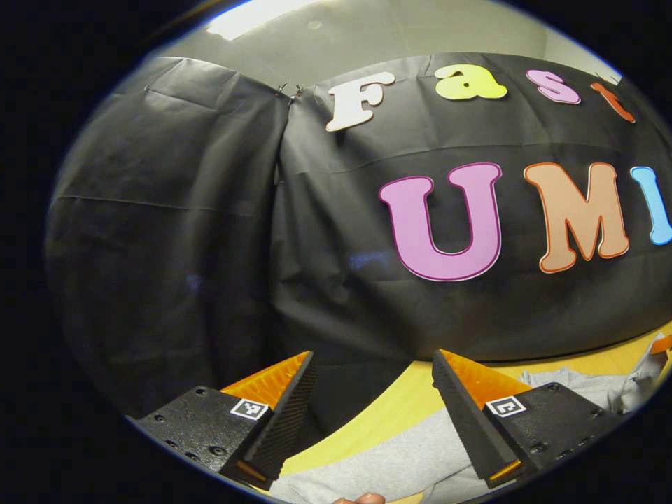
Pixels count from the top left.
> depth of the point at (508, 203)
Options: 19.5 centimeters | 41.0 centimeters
41.0 centimeters
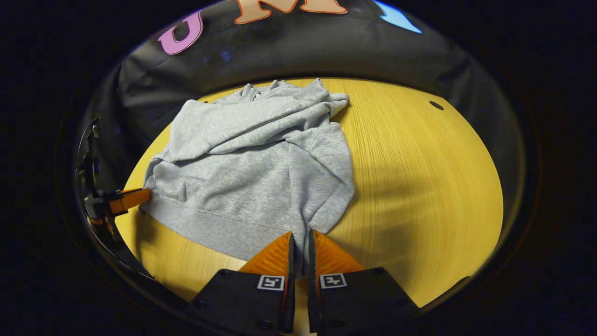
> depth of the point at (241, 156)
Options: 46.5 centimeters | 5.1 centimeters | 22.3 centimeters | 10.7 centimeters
22.3 centimeters
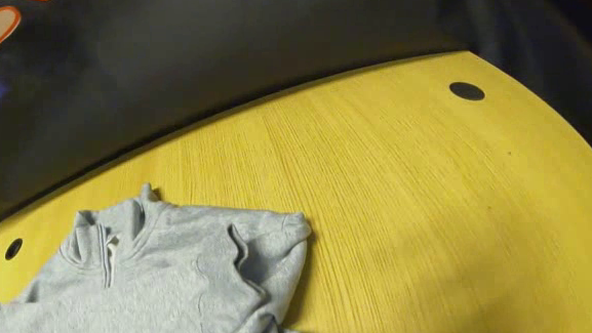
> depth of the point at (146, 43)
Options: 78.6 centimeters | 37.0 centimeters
37.0 centimeters
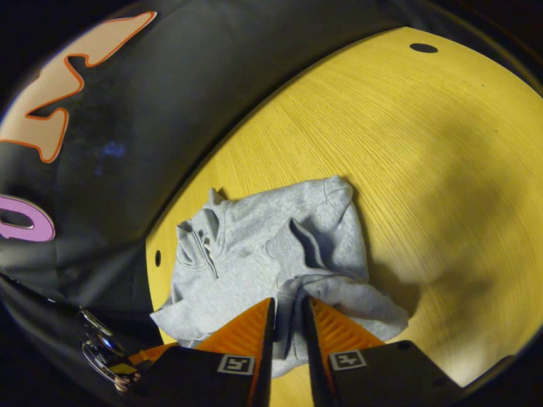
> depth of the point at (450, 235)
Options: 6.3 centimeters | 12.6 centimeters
12.6 centimeters
